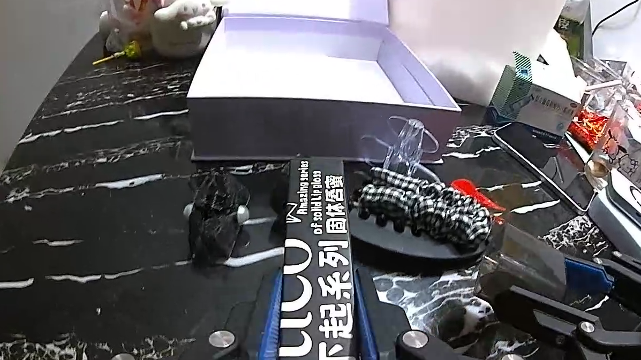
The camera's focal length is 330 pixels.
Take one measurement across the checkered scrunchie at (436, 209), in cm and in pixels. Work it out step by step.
Physical size ≈ 3.4 cm
Edge pixels: (417, 230), (436, 183)
Size in the image = √((436 − 417)² + (230 − 183)²) = 51 px
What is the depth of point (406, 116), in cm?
25.0
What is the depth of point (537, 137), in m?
0.37
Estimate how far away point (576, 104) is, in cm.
32.1
